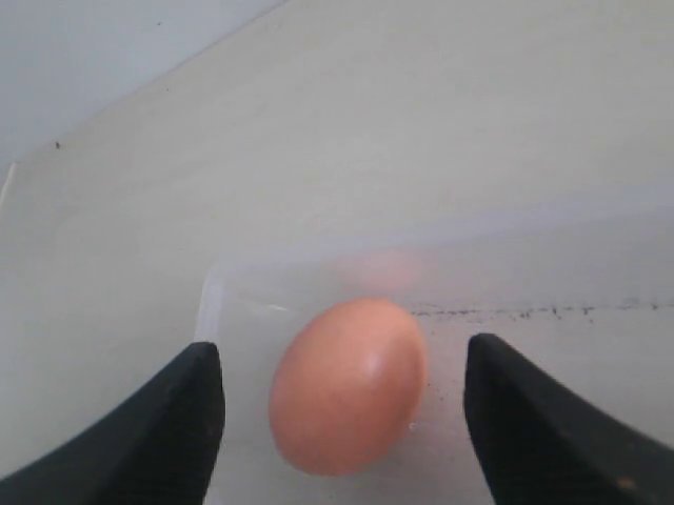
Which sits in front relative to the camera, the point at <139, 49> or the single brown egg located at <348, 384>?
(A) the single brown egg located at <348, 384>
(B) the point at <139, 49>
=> (A) the single brown egg located at <348, 384>
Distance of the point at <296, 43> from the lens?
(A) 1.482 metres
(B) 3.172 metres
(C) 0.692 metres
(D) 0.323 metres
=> (D) 0.323 metres
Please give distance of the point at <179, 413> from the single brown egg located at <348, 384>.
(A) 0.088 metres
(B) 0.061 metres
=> (B) 0.061 metres
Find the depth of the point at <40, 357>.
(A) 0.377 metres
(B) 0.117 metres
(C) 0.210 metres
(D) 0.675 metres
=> (A) 0.377 metres
